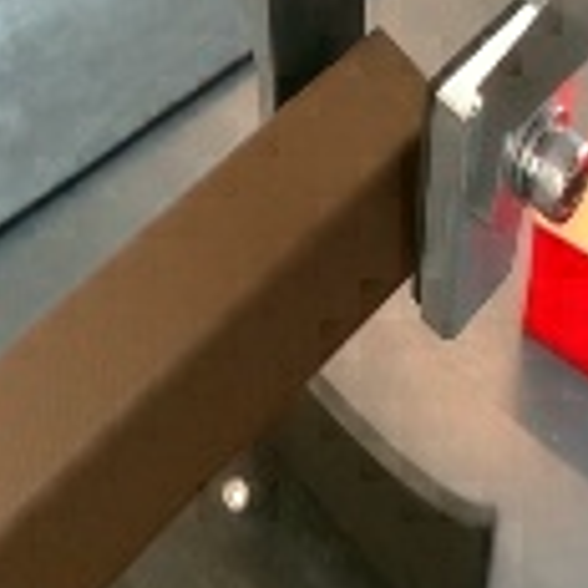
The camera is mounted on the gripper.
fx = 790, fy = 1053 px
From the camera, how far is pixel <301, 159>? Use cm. Close to 13.6 centimeters.
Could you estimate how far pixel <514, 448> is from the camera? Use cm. Close to 31.7 centimeters.
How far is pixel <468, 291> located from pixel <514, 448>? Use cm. Just about 19.5 centimeters.
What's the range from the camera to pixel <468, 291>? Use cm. The camera is 13.8 centimeters from pixel <468, 291>.
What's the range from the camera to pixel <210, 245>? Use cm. It's roughly 13.0 centimeters from the lens.
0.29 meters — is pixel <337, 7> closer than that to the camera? Yes.
